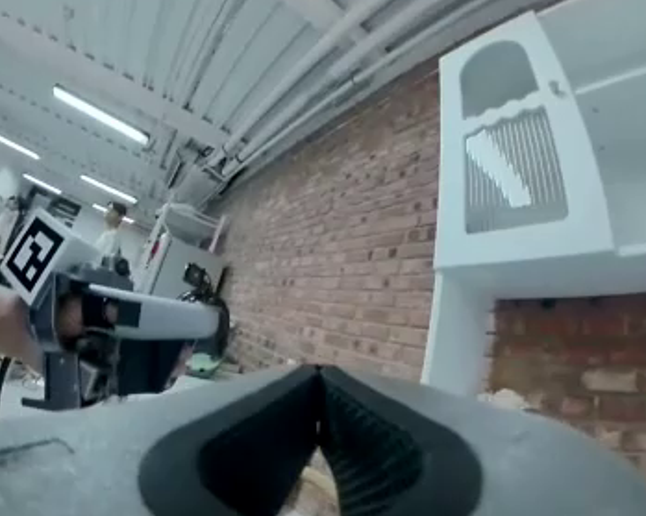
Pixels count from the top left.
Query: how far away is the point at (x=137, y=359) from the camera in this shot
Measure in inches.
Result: Looks like 8.2 in.
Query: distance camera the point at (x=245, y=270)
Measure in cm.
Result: 216.9 cm from the camera.
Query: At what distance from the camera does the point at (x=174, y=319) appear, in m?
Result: Maybe 0.189 m.
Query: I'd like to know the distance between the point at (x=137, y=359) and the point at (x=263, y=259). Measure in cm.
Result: Somewhere around 179.0 cm.
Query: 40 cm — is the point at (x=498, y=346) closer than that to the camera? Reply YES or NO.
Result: NO
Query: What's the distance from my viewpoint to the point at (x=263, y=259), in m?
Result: About 1.977 m.
